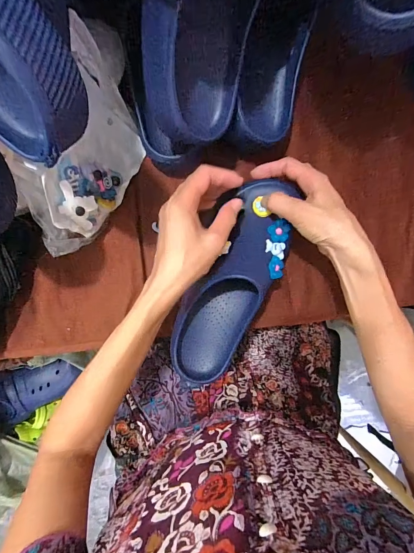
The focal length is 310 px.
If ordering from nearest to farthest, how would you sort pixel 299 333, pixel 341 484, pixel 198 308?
pixel 341 484
pixel 198 308
pixel 299 333

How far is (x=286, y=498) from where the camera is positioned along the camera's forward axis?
0.23 metres

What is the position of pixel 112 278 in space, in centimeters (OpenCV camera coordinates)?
(-12.6, 0.5, 41.5)

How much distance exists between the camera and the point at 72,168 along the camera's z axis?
34.0cm

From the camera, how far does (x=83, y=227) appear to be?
37.9cm

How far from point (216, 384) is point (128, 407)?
0.466ft

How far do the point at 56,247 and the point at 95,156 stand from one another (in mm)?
115

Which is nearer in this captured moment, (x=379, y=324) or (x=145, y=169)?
(x=379, y=324)

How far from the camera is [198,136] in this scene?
33.8 cm

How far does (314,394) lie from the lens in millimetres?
475

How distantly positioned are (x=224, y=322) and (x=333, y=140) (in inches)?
10.83

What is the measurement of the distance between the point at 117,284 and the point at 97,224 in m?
0.08

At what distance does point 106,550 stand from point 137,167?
39.8cm

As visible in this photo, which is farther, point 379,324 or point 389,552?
point 379,324

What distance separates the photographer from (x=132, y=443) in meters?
0.43

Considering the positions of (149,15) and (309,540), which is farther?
(149,15)

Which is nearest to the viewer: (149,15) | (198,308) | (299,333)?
(149,15)

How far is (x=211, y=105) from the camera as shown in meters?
0.34

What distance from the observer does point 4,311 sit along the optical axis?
38.4 centimetres

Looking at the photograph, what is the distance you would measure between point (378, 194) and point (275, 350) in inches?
10.81

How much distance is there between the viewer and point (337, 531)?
0.21m

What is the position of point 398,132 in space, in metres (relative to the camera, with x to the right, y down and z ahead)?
(0.248, -0.183, 0.429)

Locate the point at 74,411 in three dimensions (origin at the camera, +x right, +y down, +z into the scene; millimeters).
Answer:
(-134, 137, 301)
